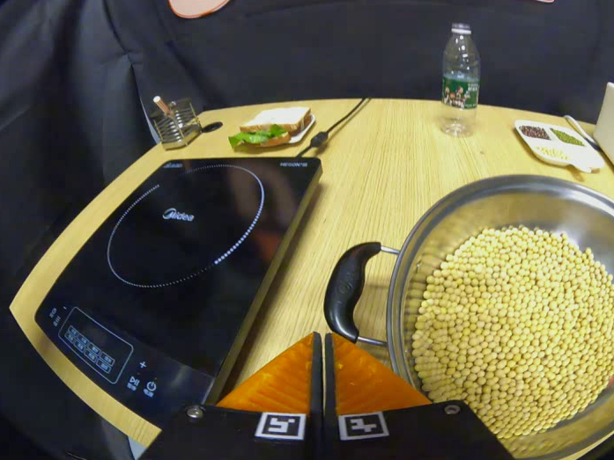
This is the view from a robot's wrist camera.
The picture puts the point at x=170, y=217 at a depth of 10 in.
From the camera's viewpoint, the closer of the point at x=107, y=173 and the point at x=314, y=251 is the point at x=314, y=251.
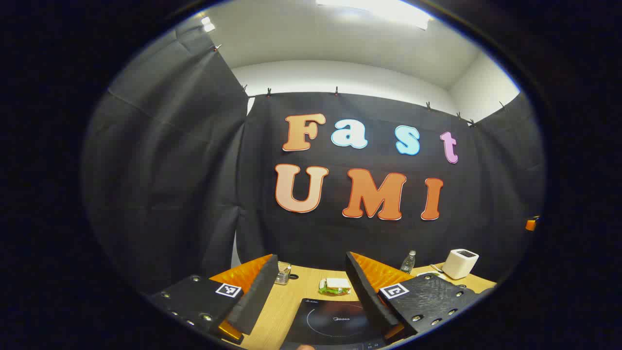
The picture puts the point at x=249, y=181 at a depth of 31 in.
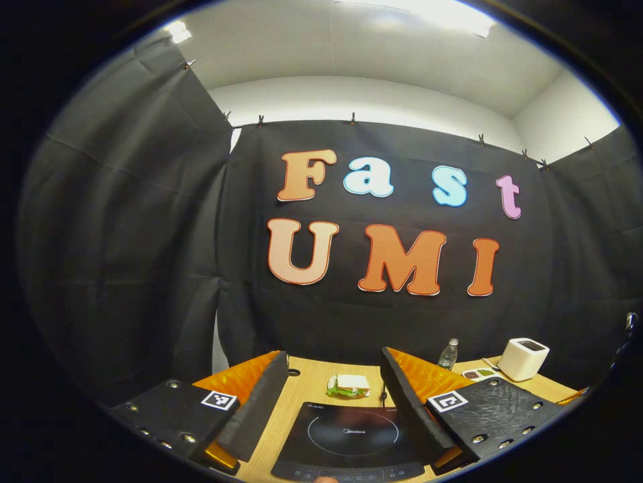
The picture puts the point at x=211, y=163 at a depth of 28 in.
